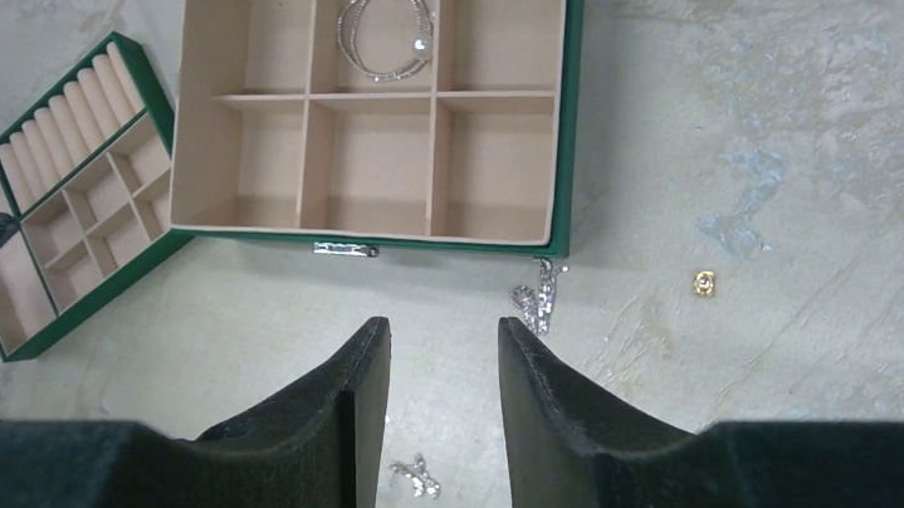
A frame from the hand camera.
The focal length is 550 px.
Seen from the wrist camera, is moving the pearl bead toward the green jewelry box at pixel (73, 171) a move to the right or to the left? Left
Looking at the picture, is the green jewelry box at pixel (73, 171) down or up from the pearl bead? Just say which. Down
